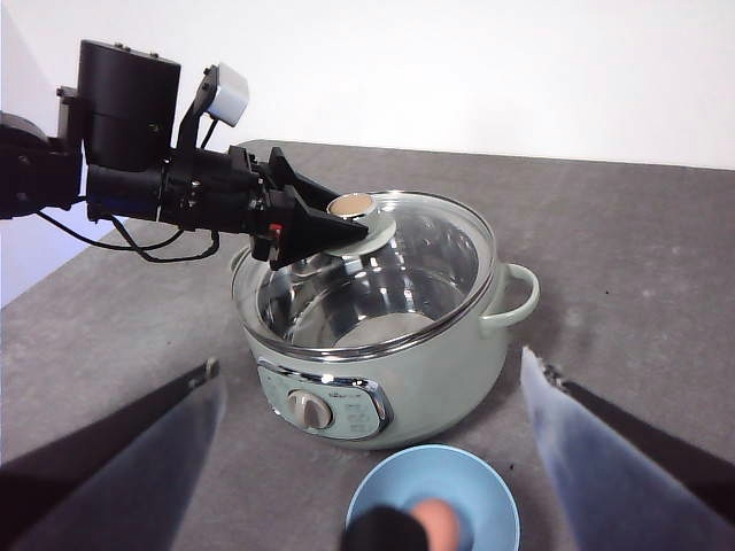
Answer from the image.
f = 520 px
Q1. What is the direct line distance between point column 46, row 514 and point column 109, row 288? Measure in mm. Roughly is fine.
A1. About 770 millimeters.

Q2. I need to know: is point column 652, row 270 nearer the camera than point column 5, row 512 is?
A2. No.

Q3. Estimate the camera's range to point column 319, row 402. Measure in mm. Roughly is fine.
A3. About 398 millimeters.

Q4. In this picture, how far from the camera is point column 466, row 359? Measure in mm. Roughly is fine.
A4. About 412 millimeters.

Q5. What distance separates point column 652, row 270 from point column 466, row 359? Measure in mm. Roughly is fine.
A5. About 293 millimeters.

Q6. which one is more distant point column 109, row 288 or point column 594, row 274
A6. Point column 109, row 288.

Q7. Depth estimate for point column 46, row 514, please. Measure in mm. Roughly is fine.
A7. About 69 millimeters.

